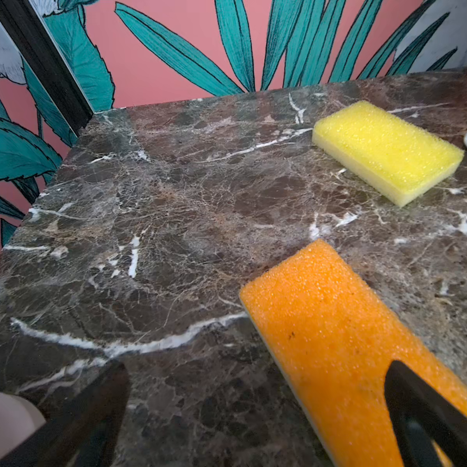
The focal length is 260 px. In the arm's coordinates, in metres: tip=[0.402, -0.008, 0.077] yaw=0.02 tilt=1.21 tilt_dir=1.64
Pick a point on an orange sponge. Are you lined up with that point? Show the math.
Orange sponge: pixel (333, 334)
Spot straight below the gripper: (268, 409)
Offset right in the image ~ 0.039 m
Offset up in the image ~ 0.028 m
Image right, in the arm's axes = (cos(yaw), sin(yaw)) = (cos(0.02), sin(0.02)) = (1.000, 0.020)
Image up, in the arm's axes = (-sin(yaw), cos(yaw)) = (-0.020, 1.000)
Move = offset right * image right + offset up * image up = 0.039 * (1.000, 0.020) + 0.028 * (-0.020, 1.000) = (0.038, 0.029) m
Target = tip + move = (0.402, -0.008) + (0.038, 0.029) = (0.440, 0.021) m
Length of the move = sqrt(0.038**2 + 0.029**2) = 0.048 m
Lined up (within 0.02 m)? 0.048 >= 0.02, so no
